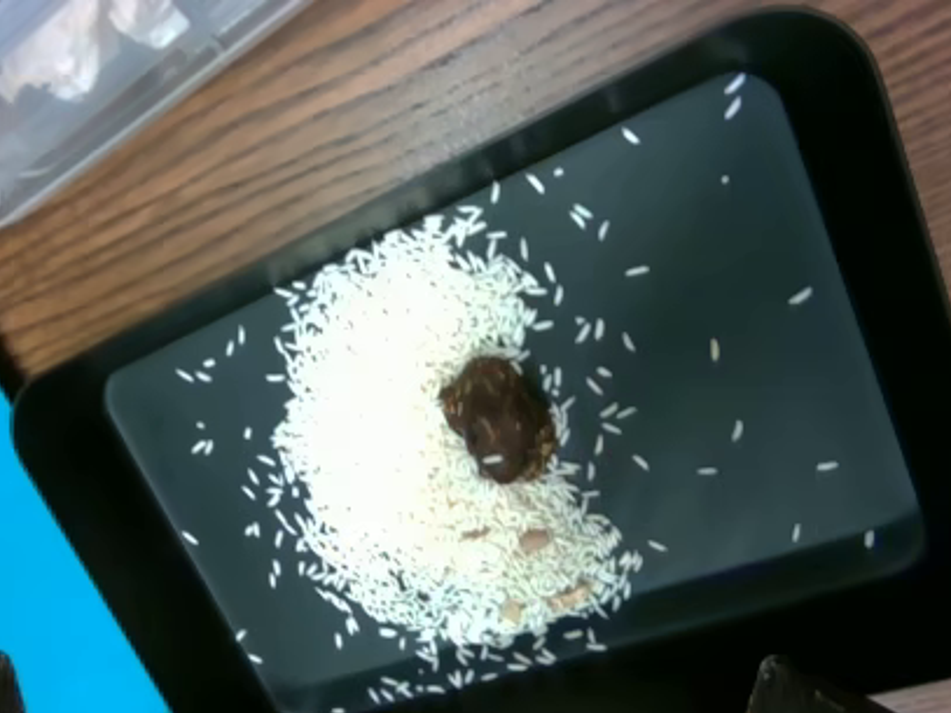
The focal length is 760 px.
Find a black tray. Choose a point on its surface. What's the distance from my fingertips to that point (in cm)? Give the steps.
Where the fingertips would meet: at (379, 696), depth ≈ 9.5 cm
Black tray: at (898, 611), depth ≈ 23.6 cm
Ahead = object depth − fingertip depth = 23.6 − 9.5 = 14.1 cm
Right of the fingertips ≈ 16.3 cm
Down from the fingertips ≈ 2.6 cm
Distance = √(ahead² + right² + down²) = √(14.1² + 16.3² + 2.6²) = 21.7 cm
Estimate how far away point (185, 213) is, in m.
0.260
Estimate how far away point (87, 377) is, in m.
0.273
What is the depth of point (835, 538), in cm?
24.2
